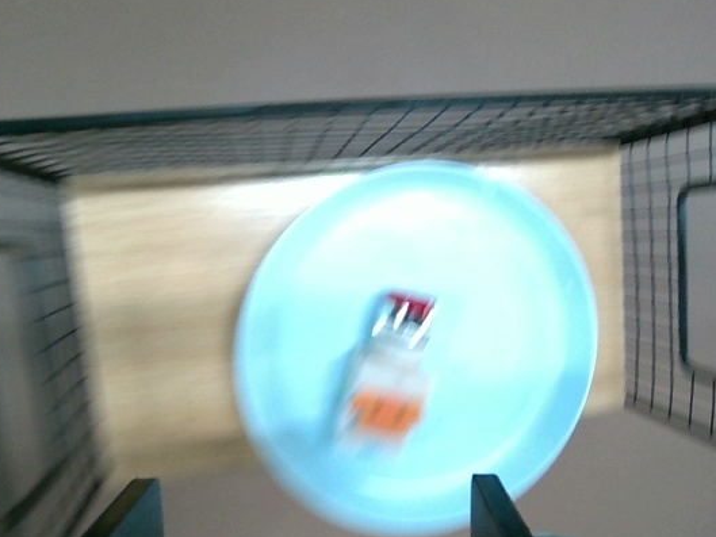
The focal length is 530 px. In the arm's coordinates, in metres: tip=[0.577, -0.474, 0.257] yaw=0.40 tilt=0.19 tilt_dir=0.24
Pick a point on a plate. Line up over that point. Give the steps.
Plate: pixel (512, 298)
Going straight down, the gripper lands at: (291, 380)
Error right in the picture ~ 0.124 m
Error up in the picture ~ 0.040 m
Picture right, in the arm's axes = (cos(yaw), sin(yaw)) = (cos(0.40), sin(0.40)) = (0.921, 0.389)
Picture up, in the arm's axes = (-sin(yaw), cos(yaw)) = (-0.389, 0.921)
Move = error right * picture right + error up * picture up = 0.124 * (0.921, 0.389) + 0.040 * (-0.389, 0.921) = (0.099, 0.085) m
New position = tip + move = (0.577, -0.474) + (0.099, 0.085) = (0.676, -0.389) m
Length of the move = sqrt(0.099**2 + 0.085**2) = 0.130 m
Already lined up (within 0.02 m)? 0.130 >= 0.02, so no
